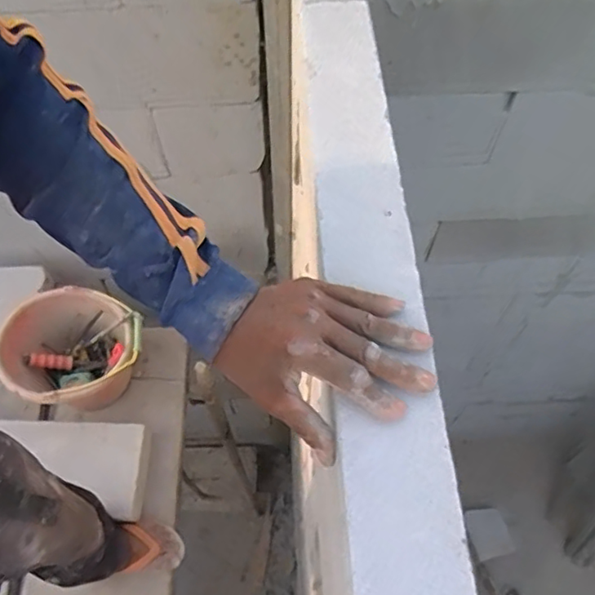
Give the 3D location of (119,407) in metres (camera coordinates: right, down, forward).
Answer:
(-0.440, 0.273, 1.404)

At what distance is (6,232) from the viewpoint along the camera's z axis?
5.112 ft

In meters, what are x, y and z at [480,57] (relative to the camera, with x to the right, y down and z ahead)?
(0.340, -0.446, 1.103)

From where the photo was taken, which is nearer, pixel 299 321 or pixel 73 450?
pixel 299 321

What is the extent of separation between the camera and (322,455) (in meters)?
0.411

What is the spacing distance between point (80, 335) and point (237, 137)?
1.984ft

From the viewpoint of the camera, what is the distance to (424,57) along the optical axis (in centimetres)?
111.8

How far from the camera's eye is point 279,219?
1.380m

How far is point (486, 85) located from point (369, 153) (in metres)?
0.768

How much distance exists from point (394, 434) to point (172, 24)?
884 mm

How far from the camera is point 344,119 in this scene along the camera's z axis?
54.8 cm

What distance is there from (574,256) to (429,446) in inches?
64.76

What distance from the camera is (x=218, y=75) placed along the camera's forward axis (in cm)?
110.6

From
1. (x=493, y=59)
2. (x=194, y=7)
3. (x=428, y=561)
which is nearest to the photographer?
(x=428, y=561)

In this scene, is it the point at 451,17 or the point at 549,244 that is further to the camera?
the point at 549,244

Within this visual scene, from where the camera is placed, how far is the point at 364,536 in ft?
1.172

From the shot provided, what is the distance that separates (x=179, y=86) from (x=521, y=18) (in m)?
0.627

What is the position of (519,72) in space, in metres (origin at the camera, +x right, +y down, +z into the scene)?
(0.433, -0.438, 1.156)

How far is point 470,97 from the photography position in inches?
47.34

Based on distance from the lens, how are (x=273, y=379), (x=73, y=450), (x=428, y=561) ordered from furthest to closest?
(x=73, y=450)
(x=273, y=379)
(x=428, y=561)

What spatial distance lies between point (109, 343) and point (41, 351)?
0.533 feet

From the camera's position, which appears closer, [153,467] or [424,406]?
[424,406]

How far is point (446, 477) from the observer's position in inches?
14.83
